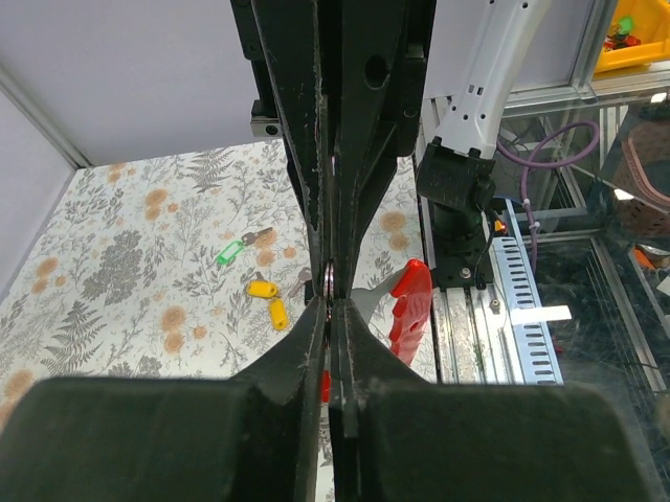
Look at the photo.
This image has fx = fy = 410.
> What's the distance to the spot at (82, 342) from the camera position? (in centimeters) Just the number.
60.1
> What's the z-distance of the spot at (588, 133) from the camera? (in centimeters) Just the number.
65.4
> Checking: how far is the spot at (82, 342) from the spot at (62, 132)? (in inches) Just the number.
19.7
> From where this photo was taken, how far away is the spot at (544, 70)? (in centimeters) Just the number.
71.3
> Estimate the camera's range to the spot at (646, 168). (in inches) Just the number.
23.2
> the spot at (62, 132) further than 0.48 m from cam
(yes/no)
Yes.
